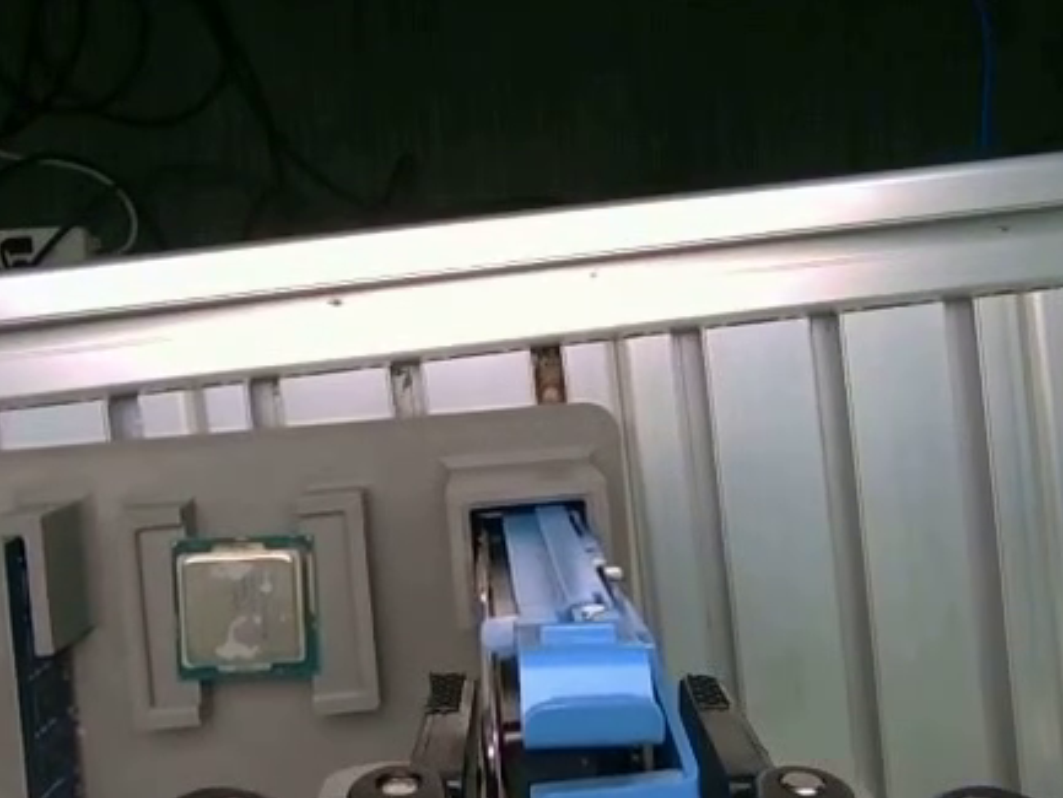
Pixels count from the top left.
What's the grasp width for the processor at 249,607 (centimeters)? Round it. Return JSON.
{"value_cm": 4}
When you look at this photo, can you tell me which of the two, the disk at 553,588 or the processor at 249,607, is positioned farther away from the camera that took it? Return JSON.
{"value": "processor"}
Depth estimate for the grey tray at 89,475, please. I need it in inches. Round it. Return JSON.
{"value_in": 10}
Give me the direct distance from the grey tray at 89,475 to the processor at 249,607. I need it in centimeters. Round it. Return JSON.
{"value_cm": 6}
